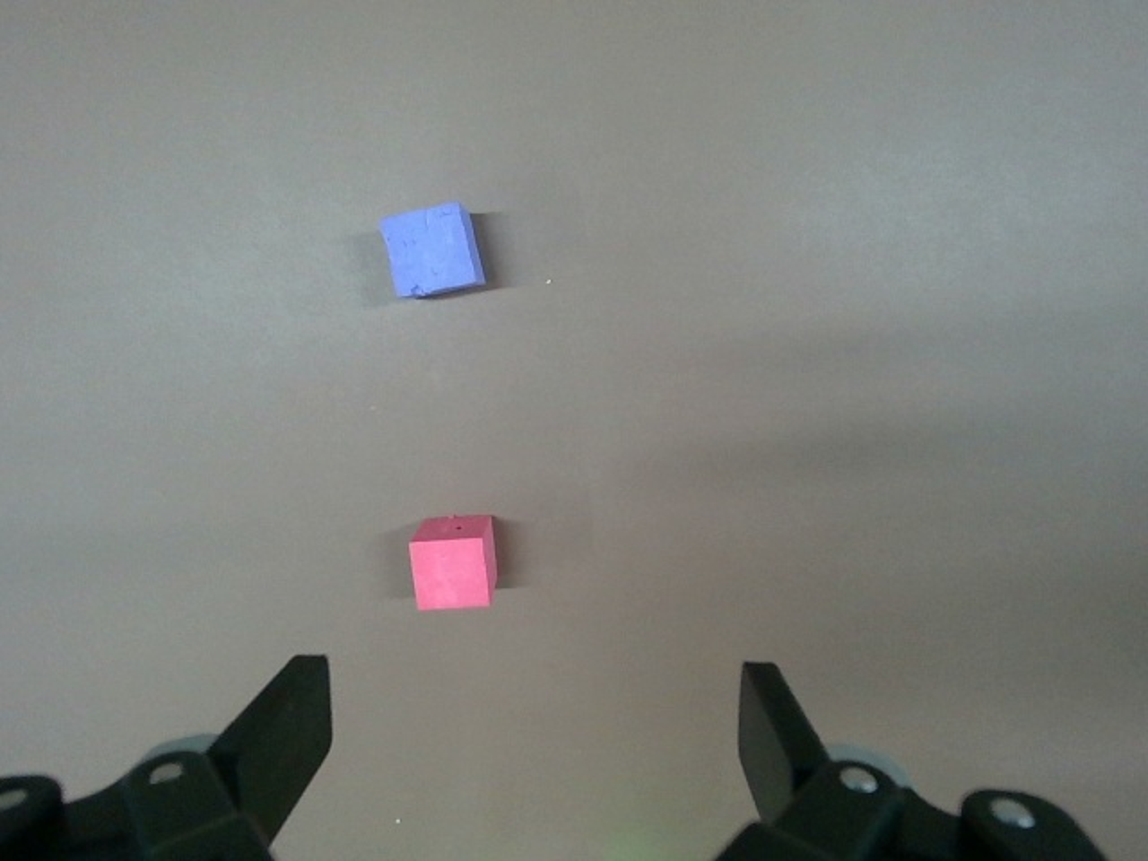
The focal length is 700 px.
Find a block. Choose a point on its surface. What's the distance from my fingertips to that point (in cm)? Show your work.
Where the fingertips would meet: at (536, 701), depth ≈ 16.4 cm
Block: at (433, 250), depth ≈ 51.3 cm
Ahead = object depth − fingertip depth = 51.3 − 16.4 = 34.9 cm
Right of the fingertips ≈ -9.8 cm
Down from the fingertips ≈ -20.1 cm
Straight-line distance = √(ahead² + right² + down²) = √(34.9² + (-9.8)² + (-20.1)²) = 41.4 cm
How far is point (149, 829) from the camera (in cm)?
9.5
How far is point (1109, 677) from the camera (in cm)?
64.9
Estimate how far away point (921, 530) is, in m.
0.62
